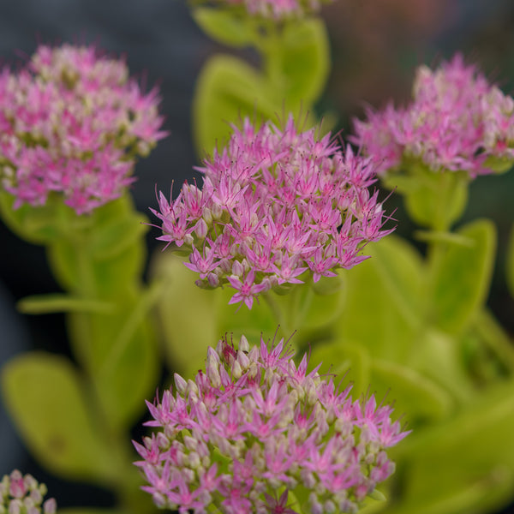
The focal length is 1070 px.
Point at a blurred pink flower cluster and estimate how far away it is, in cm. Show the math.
Pixel: (263, 437)
Edge pixels: (137, 445), (399, 439)
Size in pixels = sqrt((399 - 137)**2 + (445 - 439)**2) = 262 px
Real size ~ 7.0 cm
Distance = focal length * real size / size in pixels = 1070 * 7.0 / 262 = 28.6 cm
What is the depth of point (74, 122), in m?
0.35
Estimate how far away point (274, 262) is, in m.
0.30
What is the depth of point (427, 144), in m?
0.34
